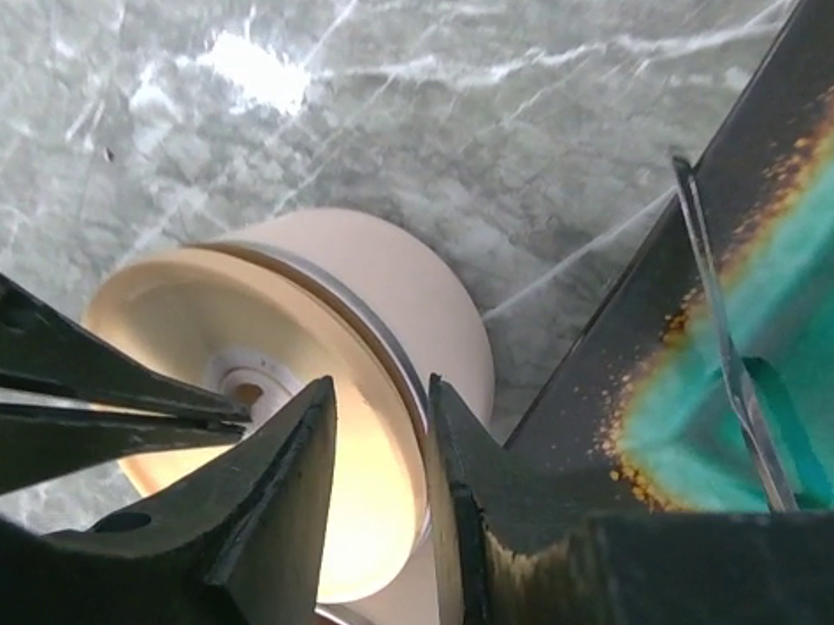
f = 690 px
**Side offset from my fingertips to the teal glazed tray at <824, 174>?**
Roughly 10.6 cm right.

**Project the fingertip-to-teal glazed tray at <824, 174> vector onto the approach axis: how long is it?**
5.0 cm along the approach axis.

